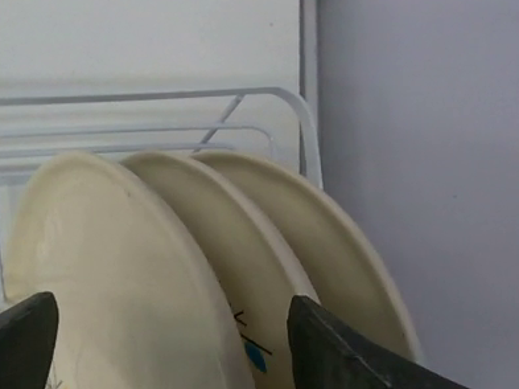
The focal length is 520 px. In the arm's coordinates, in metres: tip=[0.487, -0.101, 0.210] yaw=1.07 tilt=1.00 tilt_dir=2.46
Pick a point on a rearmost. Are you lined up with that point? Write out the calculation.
Rearmost: at (344, 278)
Where the gripper would land if lowered vertically: (104, 299)
Offset right in the picture ≈ 0.061 m
Offset up in the picture ≈ 0.009 m
Picture right, in the arm's axes = (cos(yaw), sin(yaw)) = (cos(1.07), sin(1.07)) = (0.480, 0.877)
Picture up, in the arm's axes = (-sin(yaw), cos(yaw)) = (-0.877, 0.480)
Move = offset right · picture right + offset up · picture up = 0.061 · (0.480, 0.877) + 0.009 · (-0.877, 0.480) = (0.021, 0.058) m
Target = tip + move = (0.487, -0.101) + (0.021, 0.058) = (0.508, -0.043) m
Distance to move = √(0.021² + 0.058²) = 0.062 m
Lined up (within 0.02 m)? 0.062 ≥ 0.02, so no
